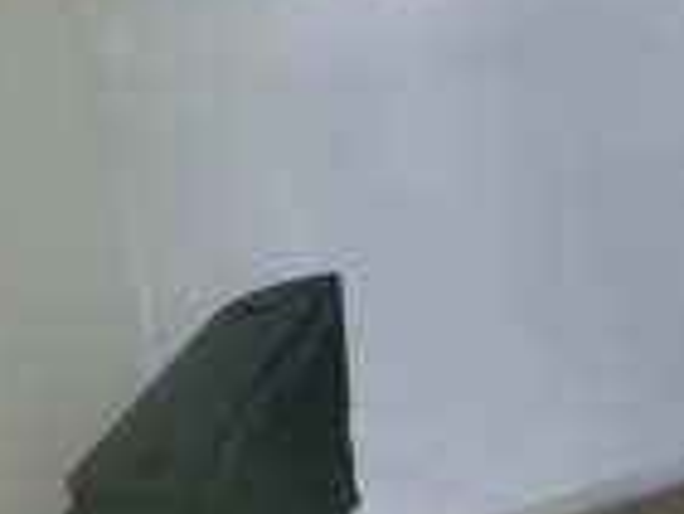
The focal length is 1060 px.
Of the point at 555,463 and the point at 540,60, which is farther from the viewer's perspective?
the point at 540,60

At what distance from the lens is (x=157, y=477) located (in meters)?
0.073

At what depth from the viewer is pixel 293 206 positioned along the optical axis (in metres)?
0.248

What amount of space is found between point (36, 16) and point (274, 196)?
0.064m

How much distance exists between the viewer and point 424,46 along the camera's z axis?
0.887ft

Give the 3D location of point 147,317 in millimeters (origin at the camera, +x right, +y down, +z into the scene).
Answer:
(-39, 13, 237)

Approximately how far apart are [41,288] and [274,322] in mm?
117

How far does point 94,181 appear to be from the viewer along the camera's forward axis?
0.248m

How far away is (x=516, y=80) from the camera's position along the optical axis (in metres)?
0.258

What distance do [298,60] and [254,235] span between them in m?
0.054

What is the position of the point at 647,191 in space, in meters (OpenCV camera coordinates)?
(0.069, -0.015, 0.232)

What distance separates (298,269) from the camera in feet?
0.780

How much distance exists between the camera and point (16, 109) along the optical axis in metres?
0.224

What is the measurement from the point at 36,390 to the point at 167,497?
0.390ft

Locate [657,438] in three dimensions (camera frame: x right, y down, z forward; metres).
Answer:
(0.060, 0.035, 0.196)

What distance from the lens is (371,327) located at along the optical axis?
225mm

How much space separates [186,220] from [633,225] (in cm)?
10.0

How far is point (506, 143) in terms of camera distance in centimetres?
24.8

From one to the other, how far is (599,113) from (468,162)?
3.4cm
